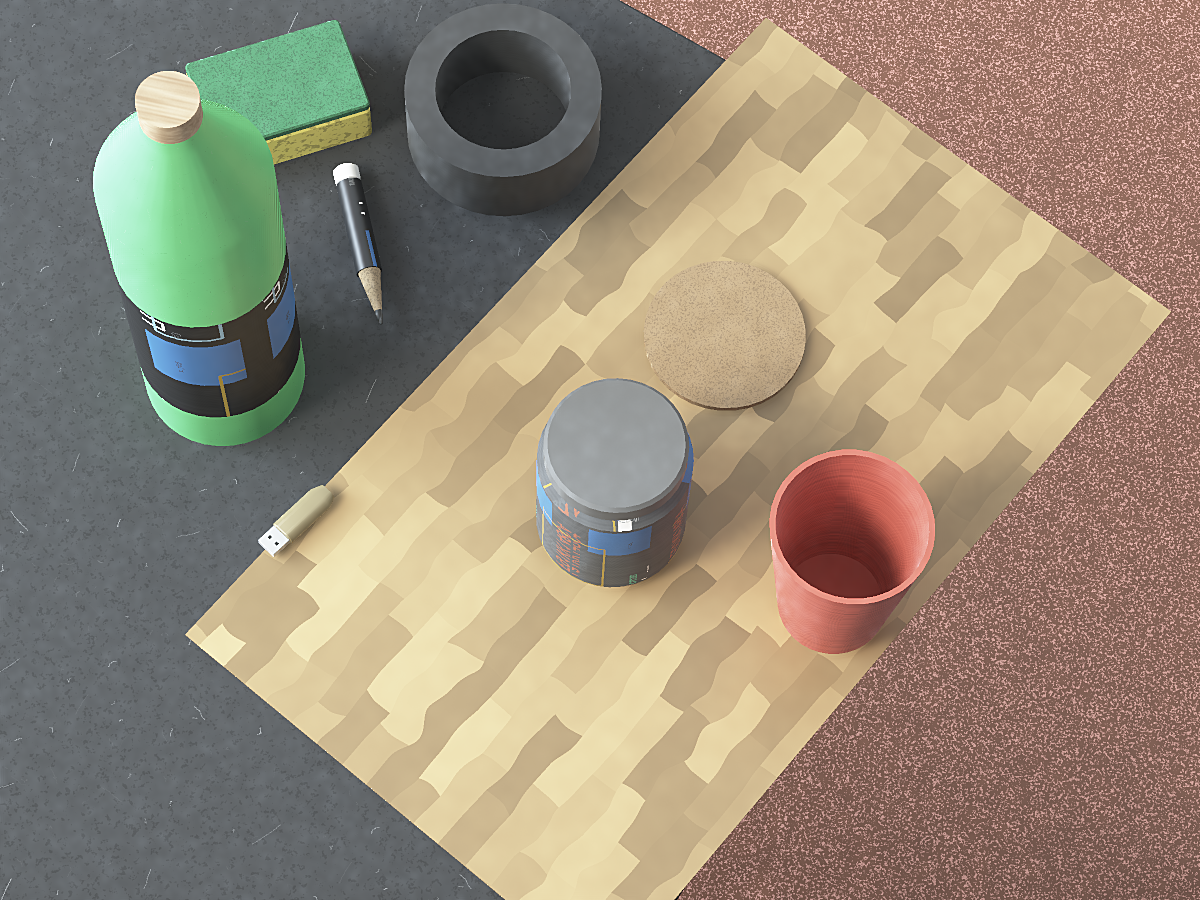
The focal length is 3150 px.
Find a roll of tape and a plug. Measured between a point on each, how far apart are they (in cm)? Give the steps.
Roll of tape: pixel (495, 51), depth ≈ 179.9 cm
Plug: pixel (297, 520), depth ≈ 170.0 cm
Offset across the image ≈ 28.5 cm
Depth offset = 179.9 - 170.0 = 9.9 cm
Straight-line distance = √(offset across the image² + depth offset²) = √(28.5² + 9.9²) = 30.2 cm
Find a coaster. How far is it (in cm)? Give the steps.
Pixel: (724, 335)
Edges: (644, 336), (805, 336)
Span in pixels = 805 - 644 = 161 px
Physical span ≈ 9.0 cm
Distance from the camera = focal length × physical span / span in pixels = 3150 × 9.0 / 161 = 176.1 cm
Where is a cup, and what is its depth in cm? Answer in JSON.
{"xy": [846, 546], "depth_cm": 169.7}
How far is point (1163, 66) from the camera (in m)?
2.737
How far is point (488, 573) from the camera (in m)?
1.702
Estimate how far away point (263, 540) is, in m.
1.698
